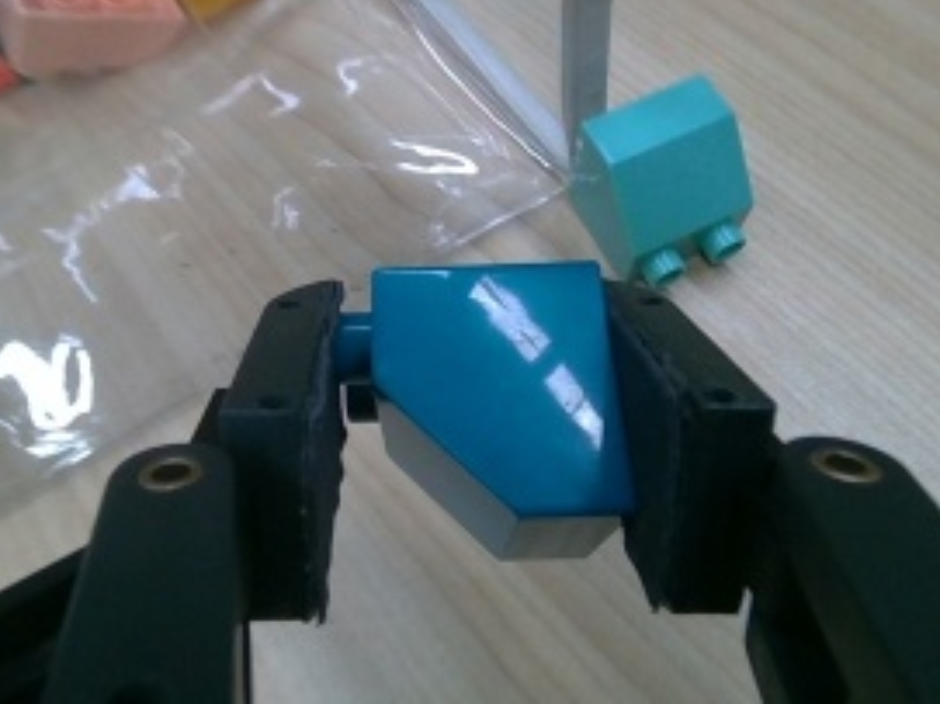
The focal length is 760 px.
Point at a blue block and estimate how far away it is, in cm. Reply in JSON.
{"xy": [660, 182], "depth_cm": 16.6}
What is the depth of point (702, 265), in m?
0.184
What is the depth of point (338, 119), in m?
0.215
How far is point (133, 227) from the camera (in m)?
0.207
